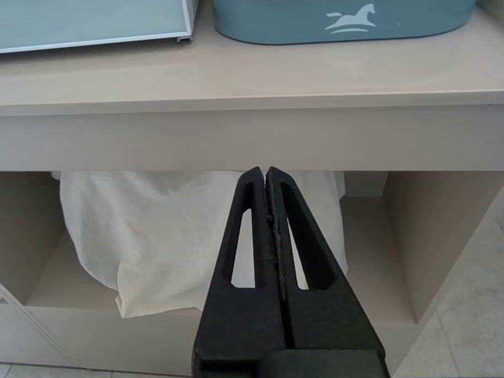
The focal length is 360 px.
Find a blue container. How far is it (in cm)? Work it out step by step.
Position in the image: (254, 21)
Opposite edges: (216, 22), (466, 22)
Apparent size = 466 - 216 = 250 px
Actual size ~ 30.0 cm
Distance = focal length * actual size / apparent size = 360 * 30.0 / 250 = 43.2 cm
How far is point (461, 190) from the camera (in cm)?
51.7
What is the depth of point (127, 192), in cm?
62.5
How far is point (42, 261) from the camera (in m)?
0.83
